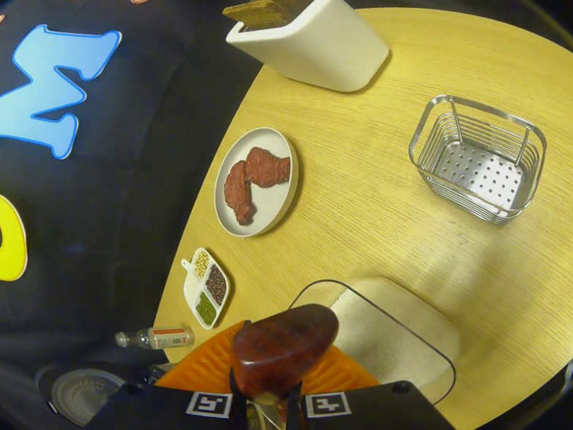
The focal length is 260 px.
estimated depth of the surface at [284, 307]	35.4 cm
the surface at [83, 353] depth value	53.7 cm
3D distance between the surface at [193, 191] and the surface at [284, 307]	44.3 cm
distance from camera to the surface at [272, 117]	44.8 cm
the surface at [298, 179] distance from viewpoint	36.5 cm
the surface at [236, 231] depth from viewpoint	42.7 cm
